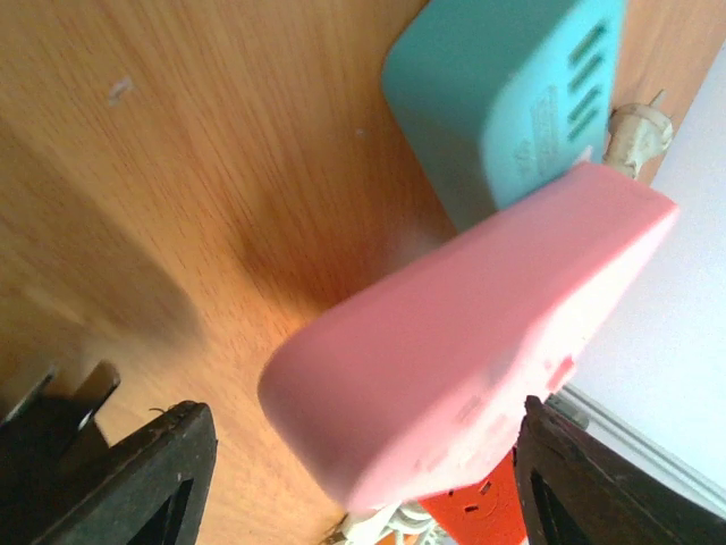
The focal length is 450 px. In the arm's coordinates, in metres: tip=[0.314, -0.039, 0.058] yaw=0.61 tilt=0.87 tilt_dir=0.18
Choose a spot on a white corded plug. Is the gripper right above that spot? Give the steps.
White corded plug: pixel (641, 131)
Where the gripper would land: (362, 426)
Offset right in the picture ≈ 0.239 m
Offset up in the picture ≈ -0.024 m (as if seen from straight overhead; perspective puts the point's pixel above the landing spot)
Picture right, in the arm's axes = (cos(yaw), sin(yaw)) = (cos(0.61), sin(0.61)) = (0.820, 0.573)
Picture up, in the arm's axes = (-sin(yaw), cos(yaw)) = (-0.573, 0.820)
Move = offset right × picture right + offset up × picture up = 0.239 × (0.820, 0.573) + (-0.024) × (-0.573, 0.820) = (0.210, 0.117) m
Goal = tip + move = (0.314, -0.039) + (0.210, 0.117) = (0.524, 0.078) m
Distance to move = √(0.210² + 0.117²) = 0.240 m
Lined up (within 0.02 m)? 0.240 ≥ 0.02, so no
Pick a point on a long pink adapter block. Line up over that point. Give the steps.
Long pink adapter block: pixel (397, 394)
Where the gripper would land: (362, 426)
Offset right in the picture ≈ 0.002 m
Offset up in the picture ≈ 0.018 m
Picture right, in the arm's axes = (cos(yaw), sin(yaw)) = (cos(0.61), sin(0.61)) = (0.820, 0.573)
Picture up, in the arm's axes = (-sin(yaw), cos(yaw)) = (-0.573, 0.820)
Move = offset right × picture right + offset up × picture up = 0.002 × (0.820, 0.573) + 0.018 × (-0.573, 0.820) = (-0.009, 0.016) m
Goal = tip + move = (0.314, -0.039) + (-0.009, 0.016) = (0.305, -0.023) m
Distance to move = √((-0.009)² + 0.016²) = 0.018 m
Lined up before the move (within 0.02 m)? 0.018 < 0.02, so yes
